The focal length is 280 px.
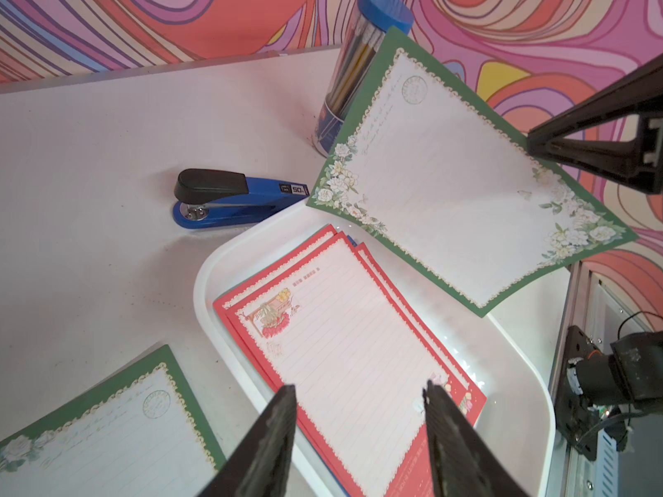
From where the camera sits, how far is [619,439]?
38.7cm

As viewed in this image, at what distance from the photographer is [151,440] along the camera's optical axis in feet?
0.775

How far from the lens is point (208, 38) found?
47.8 cm

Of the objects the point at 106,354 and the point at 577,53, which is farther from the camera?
the point at 577,53

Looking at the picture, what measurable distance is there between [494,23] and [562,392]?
24.72 inches

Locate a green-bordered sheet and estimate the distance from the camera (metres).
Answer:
[455, 181], 0.236 metres

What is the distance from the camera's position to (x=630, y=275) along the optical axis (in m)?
0.539

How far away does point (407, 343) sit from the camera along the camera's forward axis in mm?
345

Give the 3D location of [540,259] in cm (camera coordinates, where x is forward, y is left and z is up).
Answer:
(24.6, -20.0, -1.0)

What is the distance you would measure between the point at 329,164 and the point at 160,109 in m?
0.276

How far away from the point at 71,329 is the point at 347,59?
0.385m

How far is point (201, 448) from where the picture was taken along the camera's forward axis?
242 mm

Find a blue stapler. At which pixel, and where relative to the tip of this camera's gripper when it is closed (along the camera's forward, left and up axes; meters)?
[226, 198], offset (0.216, 0.121, 0.100)

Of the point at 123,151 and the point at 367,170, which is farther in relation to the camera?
the point at 123,151

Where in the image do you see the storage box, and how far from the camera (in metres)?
(515, 365), 0.316 metres

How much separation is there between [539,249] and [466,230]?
6.8cm

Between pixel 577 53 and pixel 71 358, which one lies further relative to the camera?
pixel 577 53

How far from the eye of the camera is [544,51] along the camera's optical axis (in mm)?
475

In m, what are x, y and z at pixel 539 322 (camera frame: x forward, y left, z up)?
(0.450, -0.362, -0.121)

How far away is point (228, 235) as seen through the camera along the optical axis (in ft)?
1.121
